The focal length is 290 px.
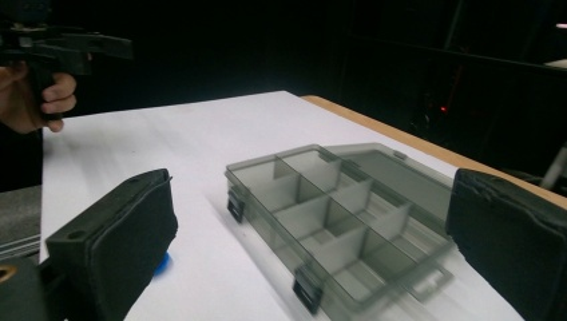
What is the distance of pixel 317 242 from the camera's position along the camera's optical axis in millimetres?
279

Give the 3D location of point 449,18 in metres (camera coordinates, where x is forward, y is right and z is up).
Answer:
(1.524, 0.882, 0.752)

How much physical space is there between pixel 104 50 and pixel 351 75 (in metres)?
1.208

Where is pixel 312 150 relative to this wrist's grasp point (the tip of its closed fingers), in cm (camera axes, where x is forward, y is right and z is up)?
(26.7, 2.9, 1.9)

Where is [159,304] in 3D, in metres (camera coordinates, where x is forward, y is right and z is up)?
(0.214, -0.091, -0.107)

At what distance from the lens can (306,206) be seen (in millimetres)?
266

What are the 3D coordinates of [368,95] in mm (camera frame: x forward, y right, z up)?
(1513, 445, 337)

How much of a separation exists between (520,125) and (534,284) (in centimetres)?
175.3

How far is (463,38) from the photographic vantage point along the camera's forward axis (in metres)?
1.512

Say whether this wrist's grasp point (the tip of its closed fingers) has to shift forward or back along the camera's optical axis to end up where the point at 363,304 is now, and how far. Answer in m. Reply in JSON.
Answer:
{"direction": "forward", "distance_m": 0.067}

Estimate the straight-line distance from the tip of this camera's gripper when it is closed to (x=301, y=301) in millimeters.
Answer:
147

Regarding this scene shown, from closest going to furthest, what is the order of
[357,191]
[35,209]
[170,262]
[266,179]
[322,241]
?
1. [170,262]
2. [322,241]
3. [357,191]
4. [266,179]
5. [35,209]

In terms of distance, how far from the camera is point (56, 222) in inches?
11.00

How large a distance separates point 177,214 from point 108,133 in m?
0.248

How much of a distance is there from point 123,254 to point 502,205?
0.090 metres

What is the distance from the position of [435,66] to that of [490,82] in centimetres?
29.7

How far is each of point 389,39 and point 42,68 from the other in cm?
141.0

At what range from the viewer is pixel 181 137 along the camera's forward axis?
1.535ft

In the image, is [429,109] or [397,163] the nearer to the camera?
[397,163]

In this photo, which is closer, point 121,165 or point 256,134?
point 121,165

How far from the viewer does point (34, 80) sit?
344mm

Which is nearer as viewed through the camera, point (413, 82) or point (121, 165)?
point (121, 165)

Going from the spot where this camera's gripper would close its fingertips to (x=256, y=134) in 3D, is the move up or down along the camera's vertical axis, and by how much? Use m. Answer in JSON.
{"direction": "up", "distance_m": 0.051}

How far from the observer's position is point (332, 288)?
0.193 m

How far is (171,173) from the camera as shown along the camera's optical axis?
37.4 cm

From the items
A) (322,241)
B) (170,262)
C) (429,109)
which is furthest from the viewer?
(429,109)

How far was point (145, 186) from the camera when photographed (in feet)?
0.251
